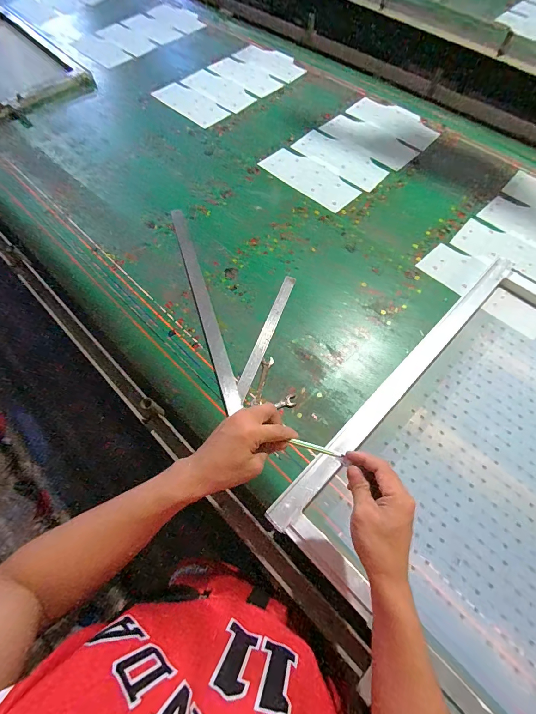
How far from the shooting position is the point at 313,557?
19.97 inches

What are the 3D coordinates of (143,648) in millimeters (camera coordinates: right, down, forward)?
(-106, 249, 282)

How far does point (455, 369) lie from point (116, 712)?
679 mm

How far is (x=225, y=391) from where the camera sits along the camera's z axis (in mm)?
646

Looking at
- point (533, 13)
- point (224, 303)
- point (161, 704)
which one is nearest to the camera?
point (161, 704)

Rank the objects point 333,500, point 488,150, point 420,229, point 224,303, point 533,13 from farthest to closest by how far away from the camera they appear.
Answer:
1. point 533,13
2. point 488,150
3. point 420,229
4. point 224,303
5. point 333,500

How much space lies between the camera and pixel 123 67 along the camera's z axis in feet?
3.877

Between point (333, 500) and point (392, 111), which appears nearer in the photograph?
point (333, 500)

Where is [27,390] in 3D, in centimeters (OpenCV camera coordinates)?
(-111.3, 15.7, 153.0)

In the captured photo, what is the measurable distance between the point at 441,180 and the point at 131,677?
1105mm

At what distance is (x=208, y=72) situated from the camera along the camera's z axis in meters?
1.131

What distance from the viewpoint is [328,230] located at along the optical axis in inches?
32.32

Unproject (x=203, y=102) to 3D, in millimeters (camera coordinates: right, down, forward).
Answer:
(-204, -805, 1045)

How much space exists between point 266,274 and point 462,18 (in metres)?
1.428

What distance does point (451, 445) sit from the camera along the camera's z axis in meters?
0.596

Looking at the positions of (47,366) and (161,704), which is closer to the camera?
(161,704)

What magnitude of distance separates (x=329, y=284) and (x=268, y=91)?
77.5 cm

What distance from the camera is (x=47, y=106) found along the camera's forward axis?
3.434 ft

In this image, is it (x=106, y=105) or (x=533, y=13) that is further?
(x=533, y=13)

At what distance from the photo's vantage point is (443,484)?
56.5cm

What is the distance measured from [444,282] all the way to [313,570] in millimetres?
642

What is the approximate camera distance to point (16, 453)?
1.456 m

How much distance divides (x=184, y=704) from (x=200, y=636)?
99mm
